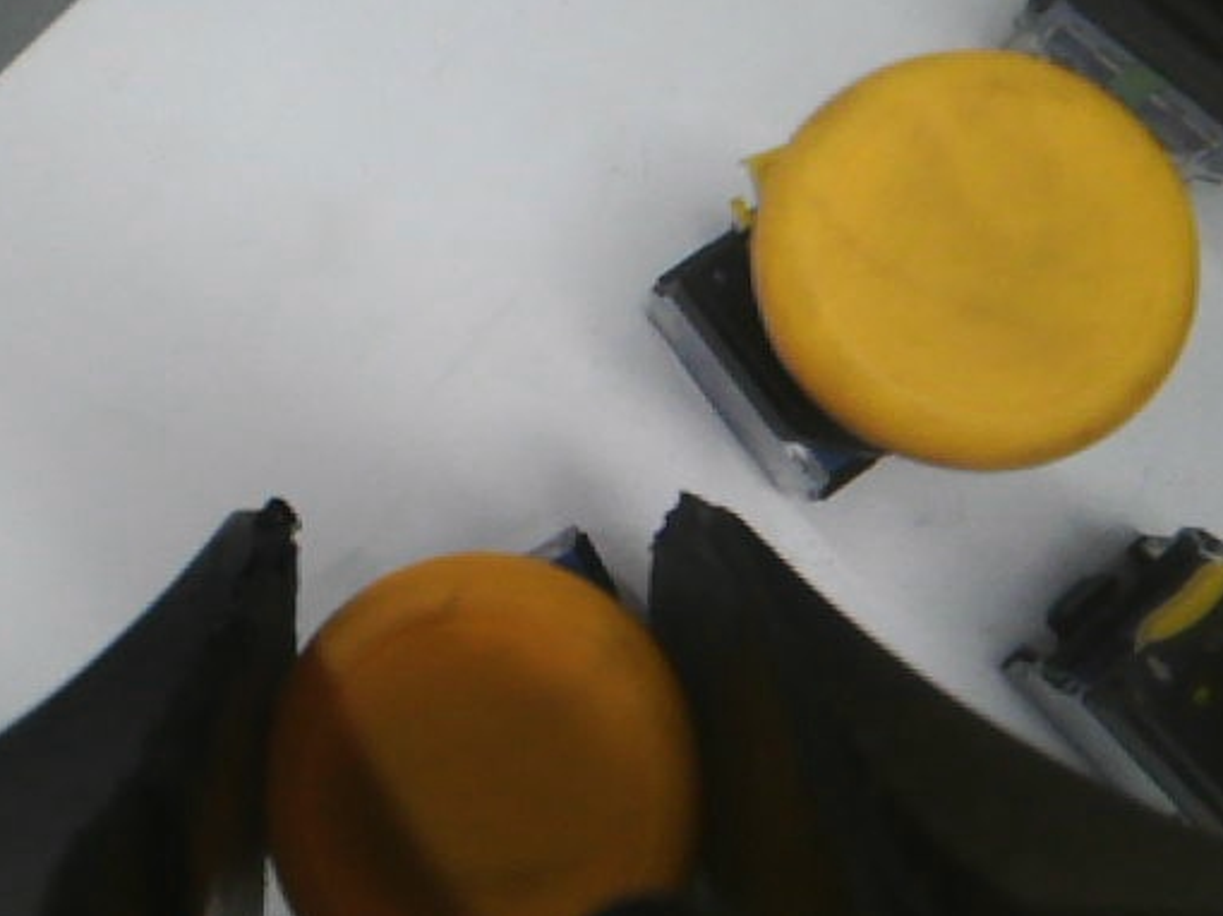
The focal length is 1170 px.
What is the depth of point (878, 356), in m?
0.102
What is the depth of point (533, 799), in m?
0.101
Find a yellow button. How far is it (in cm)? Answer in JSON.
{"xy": [970, 257], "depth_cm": 10.2}
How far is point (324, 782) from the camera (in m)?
0.103
